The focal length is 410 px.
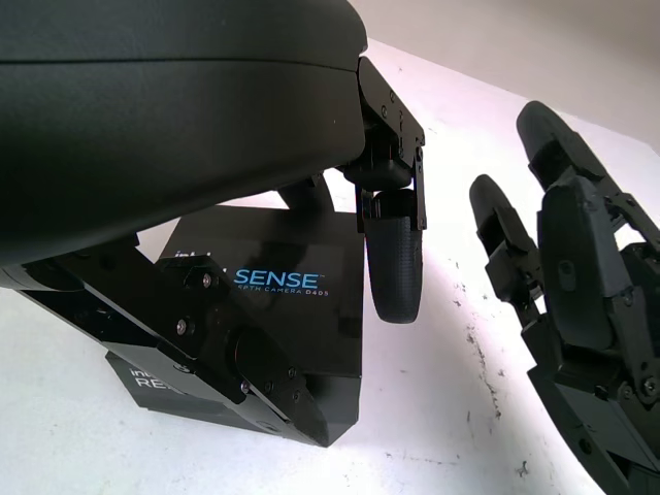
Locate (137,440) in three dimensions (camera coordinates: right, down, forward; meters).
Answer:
(-0.082, 0.083, 0.170)

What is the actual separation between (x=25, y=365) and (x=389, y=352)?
7.05 inches

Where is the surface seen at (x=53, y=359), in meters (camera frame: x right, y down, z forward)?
(-0.124, 0.051, 0.179)

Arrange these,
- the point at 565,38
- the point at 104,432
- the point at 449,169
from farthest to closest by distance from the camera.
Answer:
1. the point at 565,38
2. the point at 449,169
3. the point at 104,432

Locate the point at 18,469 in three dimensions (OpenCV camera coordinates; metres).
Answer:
(-0.119, 0.086, 0.154)

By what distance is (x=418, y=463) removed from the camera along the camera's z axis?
204 millimetres

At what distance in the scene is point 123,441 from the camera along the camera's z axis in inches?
6.63

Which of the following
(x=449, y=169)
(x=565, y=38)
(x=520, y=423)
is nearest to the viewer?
(x=520, y=423)

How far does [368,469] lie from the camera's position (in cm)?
19.5

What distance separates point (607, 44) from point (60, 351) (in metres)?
0.70

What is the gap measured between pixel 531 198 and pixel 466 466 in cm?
28.2

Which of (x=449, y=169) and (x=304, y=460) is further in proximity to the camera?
(x=449, y=169)

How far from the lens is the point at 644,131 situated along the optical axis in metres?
0.65

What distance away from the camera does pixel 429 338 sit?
0.25 metres

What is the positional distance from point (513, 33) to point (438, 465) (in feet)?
1.77

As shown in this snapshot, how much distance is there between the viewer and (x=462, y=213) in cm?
34.4

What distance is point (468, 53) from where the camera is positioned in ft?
1.80

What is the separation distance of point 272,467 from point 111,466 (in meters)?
0.07

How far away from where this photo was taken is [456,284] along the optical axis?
290 millimetres

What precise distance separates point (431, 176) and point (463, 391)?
194mm

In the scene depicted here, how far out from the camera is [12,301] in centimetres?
18.9

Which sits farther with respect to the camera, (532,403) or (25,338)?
(532,403)

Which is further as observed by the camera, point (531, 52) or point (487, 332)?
point (531, 52)
